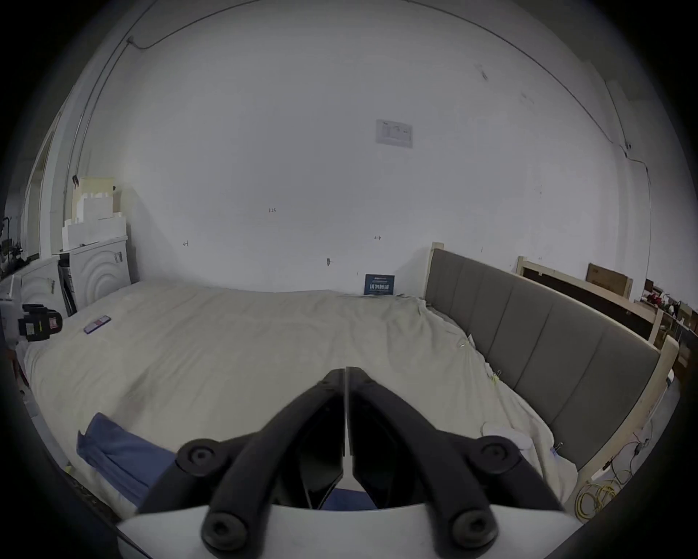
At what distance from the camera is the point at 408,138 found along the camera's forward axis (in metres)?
1.007

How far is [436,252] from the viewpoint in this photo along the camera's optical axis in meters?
1.070

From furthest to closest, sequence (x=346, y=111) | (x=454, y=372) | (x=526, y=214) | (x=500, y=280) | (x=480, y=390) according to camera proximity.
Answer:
(x=526, y=214)
(x=346, y=111)
(x=500, y=280)
(x=454, y=372)
(x=480, y=390)

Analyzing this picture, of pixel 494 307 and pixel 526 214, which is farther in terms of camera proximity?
pixel 526 214

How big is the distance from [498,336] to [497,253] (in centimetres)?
100.7

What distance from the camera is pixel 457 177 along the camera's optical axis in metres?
1.082

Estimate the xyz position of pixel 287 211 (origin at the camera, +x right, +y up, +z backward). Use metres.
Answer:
(-0.349, 0.384, -1.094)

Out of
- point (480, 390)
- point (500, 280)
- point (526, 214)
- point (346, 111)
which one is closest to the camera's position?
point (480, 390)

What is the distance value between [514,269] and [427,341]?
1204 millimetres

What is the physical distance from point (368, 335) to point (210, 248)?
43.35 inches

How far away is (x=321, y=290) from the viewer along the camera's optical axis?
121.5 centimetres

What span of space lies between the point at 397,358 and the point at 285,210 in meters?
0.952

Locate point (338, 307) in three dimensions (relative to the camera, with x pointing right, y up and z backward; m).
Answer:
(-0.052, -0.129, -0.971)

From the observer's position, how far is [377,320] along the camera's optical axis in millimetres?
843

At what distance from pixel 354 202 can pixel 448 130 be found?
80.4cm

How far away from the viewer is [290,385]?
0.476 metres

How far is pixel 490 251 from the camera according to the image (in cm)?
122.6

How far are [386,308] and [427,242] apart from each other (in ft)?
1.683

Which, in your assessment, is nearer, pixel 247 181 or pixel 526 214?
pixel 247 181

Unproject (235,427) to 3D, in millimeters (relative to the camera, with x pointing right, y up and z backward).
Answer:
(-244, -315, -322)

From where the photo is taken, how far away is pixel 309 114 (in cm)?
93.4

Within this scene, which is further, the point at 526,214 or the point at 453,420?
the point at 526,214

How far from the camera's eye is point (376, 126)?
981 mm
